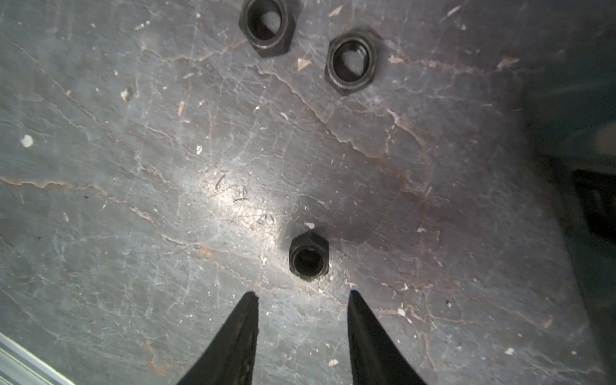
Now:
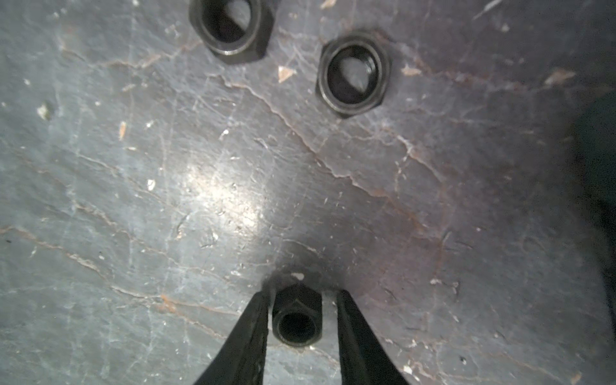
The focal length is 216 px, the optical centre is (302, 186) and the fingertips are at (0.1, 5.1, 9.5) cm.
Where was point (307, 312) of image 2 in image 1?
[317, 249]
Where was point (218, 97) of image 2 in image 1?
[253, 82]
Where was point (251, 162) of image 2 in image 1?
[275, 131]
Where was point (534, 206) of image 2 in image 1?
[496, 164]
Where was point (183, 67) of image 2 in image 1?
[229, 60]
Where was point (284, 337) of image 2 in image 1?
[298, 271]
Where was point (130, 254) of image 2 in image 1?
[178, 207]
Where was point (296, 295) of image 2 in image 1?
[308, 236]
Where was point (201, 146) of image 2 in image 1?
[239, 119]
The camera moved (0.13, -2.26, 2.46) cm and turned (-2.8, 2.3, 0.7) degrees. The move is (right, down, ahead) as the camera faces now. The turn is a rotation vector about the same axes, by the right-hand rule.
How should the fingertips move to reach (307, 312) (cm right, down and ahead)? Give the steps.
Match in image 1: (317, 249)
Lens distortion: small
With the camera's turn undone = (317, 249) rotated by (2.8, -2.3, -0.7) degrees = (309, 237)
Parallax in y = 237 - 312 = -75 px
Pixels from centre = 237 - 186 = 51 px
Depth = (focal length · move down - pixels from centre · move ahead) / parallax = (216 · (-2.26) - 51 · 2.46) / (-75) = (-488.16 - 125.46) / (-75) = -613.62 / (-75) = 8.2 cm
Right of the camera ≈ 0.2 cm
Down from the camera ≈ 4.5 cm
From the fingertips = (right, down, depth) - fingertips = (0.2, 4.5, 8.2) - (0.1, 5.1, 9.5) = (0.1, -0.6, -1.3) cm
Between the fingers? maybe
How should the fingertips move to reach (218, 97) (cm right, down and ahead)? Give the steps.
Match in image 1: (253, 82)
Lens distortion: small, but non-square pixels can throw off triangulation
Depth ≈ 7.8 cm
Right of the camera ≈ -3.0 cm
Down from the camera ≈ -3.0 cm
From the fingertips = (right, down, depth) - fingertips = (-3.0, -3.0, 7.8) - (0.1, 5.1, 9.5) = (-3.1, -8.1, -1.7) cm
Between the fingers? no
